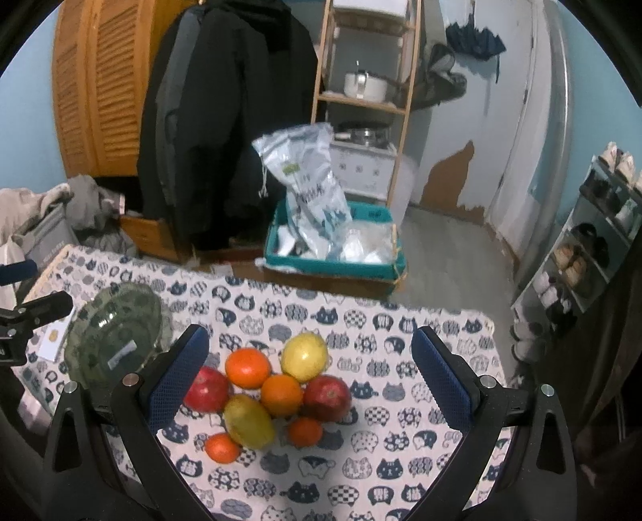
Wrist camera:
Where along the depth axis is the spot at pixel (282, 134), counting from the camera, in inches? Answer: 20.8 in
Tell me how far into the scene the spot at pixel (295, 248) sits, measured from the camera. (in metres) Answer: 0.663 m
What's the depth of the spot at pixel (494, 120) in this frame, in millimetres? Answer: 1075 mm
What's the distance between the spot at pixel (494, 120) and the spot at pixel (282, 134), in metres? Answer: 1.493 m
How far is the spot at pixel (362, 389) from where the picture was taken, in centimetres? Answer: 34.7 cm
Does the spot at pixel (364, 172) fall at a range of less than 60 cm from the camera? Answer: no
